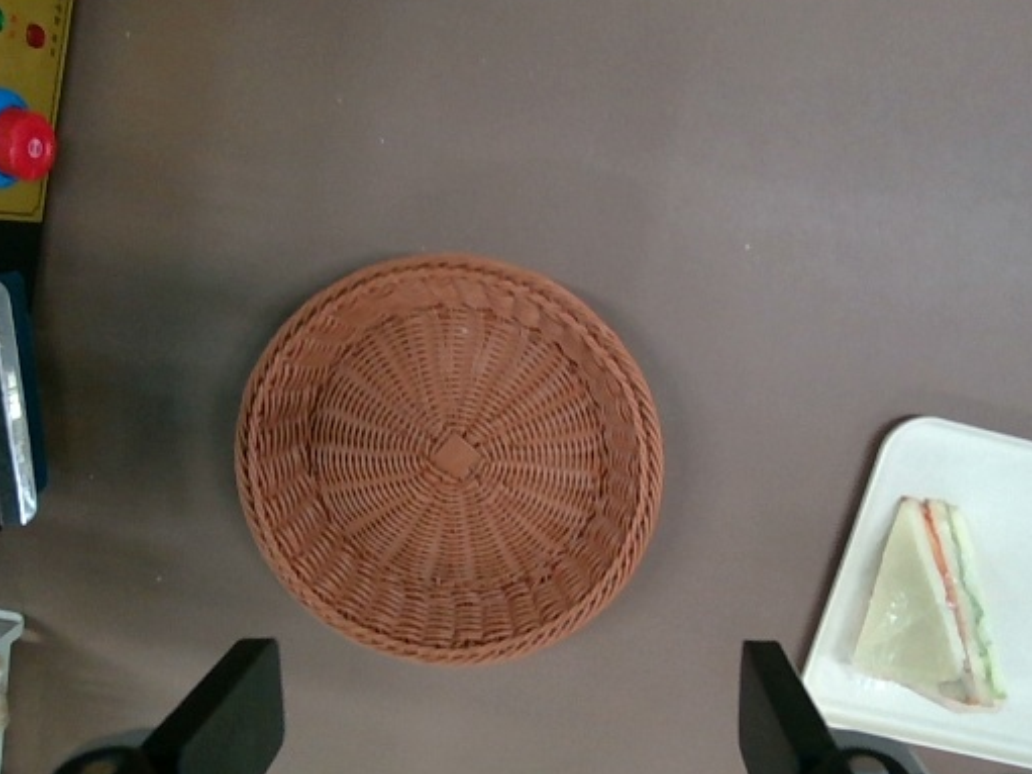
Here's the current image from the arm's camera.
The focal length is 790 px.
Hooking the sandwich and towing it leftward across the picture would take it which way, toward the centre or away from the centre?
toward the centre
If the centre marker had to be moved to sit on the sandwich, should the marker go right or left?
right
